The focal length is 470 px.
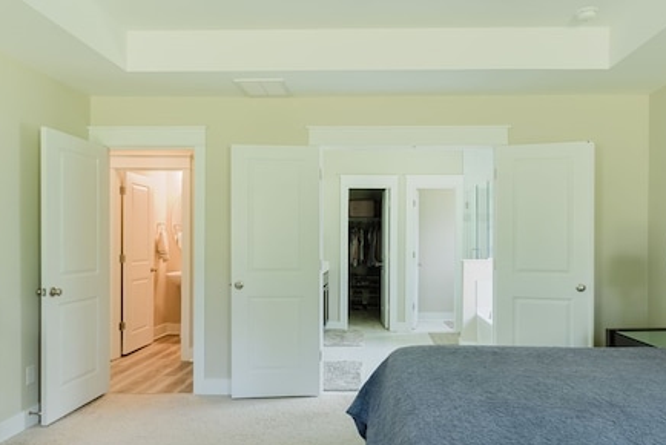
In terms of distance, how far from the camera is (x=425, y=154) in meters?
6.32

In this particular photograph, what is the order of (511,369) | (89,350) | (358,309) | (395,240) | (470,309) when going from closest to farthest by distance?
(511,369) → (89,350) → (470,309) → (395,240) → (358,309)

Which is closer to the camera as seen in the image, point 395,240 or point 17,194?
point 17,194

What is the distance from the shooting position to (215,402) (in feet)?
11.3

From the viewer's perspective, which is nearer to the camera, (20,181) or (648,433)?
(648,433)

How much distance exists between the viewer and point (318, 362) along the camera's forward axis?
361cm

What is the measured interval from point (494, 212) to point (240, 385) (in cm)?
235

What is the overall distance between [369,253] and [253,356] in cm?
437

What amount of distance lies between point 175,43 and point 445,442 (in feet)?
9.92

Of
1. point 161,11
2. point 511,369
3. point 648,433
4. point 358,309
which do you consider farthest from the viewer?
point 358,309

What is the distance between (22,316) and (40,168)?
38.4 inches

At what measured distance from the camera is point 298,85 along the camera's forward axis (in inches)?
136

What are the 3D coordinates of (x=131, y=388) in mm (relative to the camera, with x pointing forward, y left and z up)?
(3808, 1651, -1371)

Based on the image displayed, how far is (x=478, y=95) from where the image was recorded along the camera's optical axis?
3672 millimetres

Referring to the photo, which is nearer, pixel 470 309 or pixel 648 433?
pixel 648 433

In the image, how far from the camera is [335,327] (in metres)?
6.38

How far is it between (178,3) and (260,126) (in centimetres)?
113

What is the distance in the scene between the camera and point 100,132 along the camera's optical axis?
3776 millimetres

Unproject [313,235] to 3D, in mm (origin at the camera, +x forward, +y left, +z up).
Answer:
(3659, 146, -110)

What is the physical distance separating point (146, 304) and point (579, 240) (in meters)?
4.45

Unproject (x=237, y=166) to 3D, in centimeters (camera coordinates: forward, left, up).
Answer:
(364, 73, 42)

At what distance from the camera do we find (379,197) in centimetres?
795

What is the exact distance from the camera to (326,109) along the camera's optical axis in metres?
3.75
